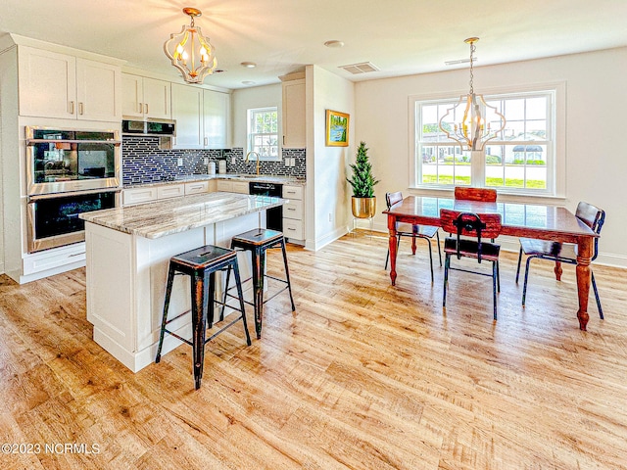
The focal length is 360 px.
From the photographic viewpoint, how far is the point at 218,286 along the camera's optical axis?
2.80m

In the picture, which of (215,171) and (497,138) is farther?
(215,171)

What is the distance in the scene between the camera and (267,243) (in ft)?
8.96

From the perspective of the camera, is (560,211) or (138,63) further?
(138,63)

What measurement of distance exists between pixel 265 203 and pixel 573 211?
395 cm

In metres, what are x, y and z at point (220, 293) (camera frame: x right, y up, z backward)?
(-0.74, -0.46, -2.84)

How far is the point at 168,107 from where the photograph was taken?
519 cm

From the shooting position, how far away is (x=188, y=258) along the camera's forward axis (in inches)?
87.3

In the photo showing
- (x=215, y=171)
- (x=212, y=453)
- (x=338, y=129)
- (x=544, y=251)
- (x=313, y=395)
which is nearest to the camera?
(x=212, y=453)

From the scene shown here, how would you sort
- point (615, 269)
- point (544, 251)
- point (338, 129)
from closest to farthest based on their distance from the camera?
point (544, 251)
point (615, 269)
point (338, 129)

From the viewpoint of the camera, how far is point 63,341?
2549 millimetres

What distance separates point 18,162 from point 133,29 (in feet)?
5.70

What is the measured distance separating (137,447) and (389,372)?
4.62ft

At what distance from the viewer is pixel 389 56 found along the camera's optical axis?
4.24 m

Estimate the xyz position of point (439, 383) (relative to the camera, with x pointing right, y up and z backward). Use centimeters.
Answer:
(74, -88, -210)

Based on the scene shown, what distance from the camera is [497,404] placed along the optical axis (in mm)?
1912

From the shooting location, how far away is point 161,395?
1990 millimetres

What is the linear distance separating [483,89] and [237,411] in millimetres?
4893

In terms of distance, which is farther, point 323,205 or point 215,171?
point 215,171

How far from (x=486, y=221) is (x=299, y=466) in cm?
226

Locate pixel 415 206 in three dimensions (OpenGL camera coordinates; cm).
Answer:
(107, 30, -371)

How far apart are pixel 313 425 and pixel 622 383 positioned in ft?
6.00

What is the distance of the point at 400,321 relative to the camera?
287 cm
